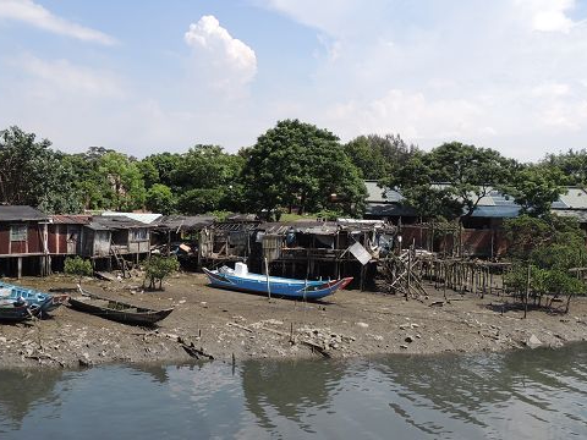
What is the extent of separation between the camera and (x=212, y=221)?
44358 millimetres

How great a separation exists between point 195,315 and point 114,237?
41.2 feet

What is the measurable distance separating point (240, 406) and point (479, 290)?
24615 millimetres

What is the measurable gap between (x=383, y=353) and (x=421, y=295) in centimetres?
1111

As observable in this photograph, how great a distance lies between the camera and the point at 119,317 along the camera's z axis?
1047 inches

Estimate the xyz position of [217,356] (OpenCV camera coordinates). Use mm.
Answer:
(-3146, 5608, 25157)

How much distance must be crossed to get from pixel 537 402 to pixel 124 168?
47347 millimetres

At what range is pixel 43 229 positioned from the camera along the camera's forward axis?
3460 cm

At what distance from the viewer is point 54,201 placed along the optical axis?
44.4 metres

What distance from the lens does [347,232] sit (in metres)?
40.3

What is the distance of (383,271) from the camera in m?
41.4

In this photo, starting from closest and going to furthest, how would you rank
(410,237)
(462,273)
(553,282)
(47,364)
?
(47,364)
(553,282)
(462,273)
(410,237)

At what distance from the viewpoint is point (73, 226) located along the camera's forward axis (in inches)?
1428

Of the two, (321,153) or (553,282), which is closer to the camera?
(553,282)

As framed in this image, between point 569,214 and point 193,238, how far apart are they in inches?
1235

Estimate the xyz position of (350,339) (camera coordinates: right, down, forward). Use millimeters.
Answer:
(2571, 5416, 28133)

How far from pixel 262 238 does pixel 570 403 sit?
75.1 ft

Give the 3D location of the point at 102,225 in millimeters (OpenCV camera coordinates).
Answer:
(-11699, 336, 37010)

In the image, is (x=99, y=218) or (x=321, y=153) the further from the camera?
(x=321, y=153)

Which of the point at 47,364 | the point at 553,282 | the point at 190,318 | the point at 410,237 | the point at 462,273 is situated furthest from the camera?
the point at 410,237

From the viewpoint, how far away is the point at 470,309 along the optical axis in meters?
34.8

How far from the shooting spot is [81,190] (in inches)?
2164

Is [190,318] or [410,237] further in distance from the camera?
[410,237]
